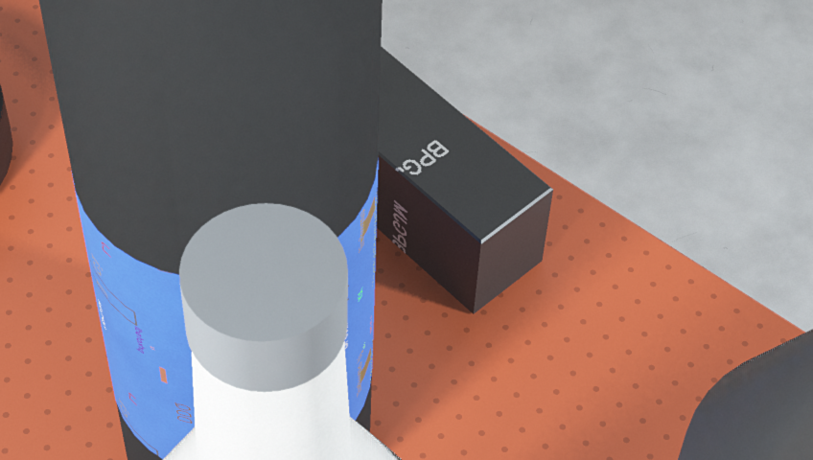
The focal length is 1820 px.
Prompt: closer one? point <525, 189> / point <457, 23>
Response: point <525, 189>

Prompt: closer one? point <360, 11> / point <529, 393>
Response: point <360, 11>

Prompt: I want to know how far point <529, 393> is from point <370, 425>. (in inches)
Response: 2.3 inches

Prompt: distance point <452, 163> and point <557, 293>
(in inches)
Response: 2.6 inches

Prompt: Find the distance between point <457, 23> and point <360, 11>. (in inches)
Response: 49.1 inches

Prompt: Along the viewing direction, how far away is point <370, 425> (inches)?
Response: 25.7 inches

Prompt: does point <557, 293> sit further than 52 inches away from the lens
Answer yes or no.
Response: no

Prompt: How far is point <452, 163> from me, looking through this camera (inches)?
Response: 26.1 inches

